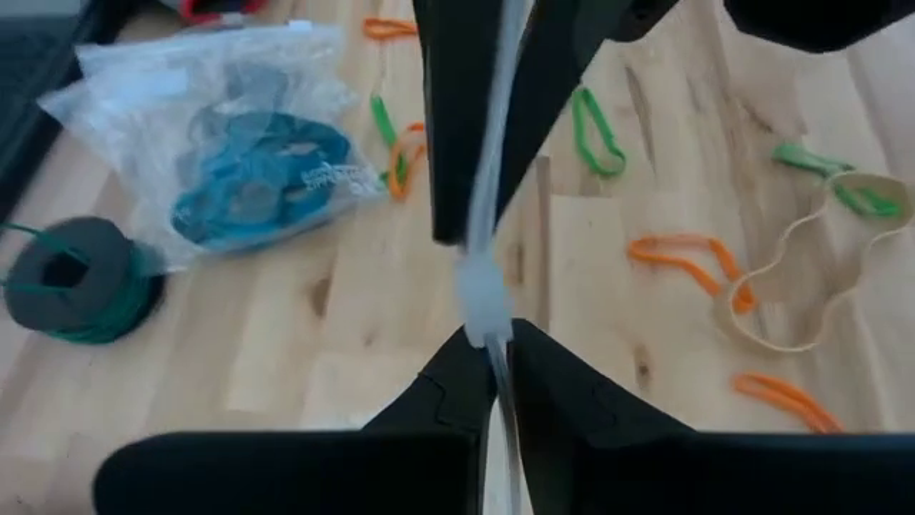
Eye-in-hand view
Distance from the claw tips to the dark spool seen at (72, 272) is estimated at 27.4 cm.
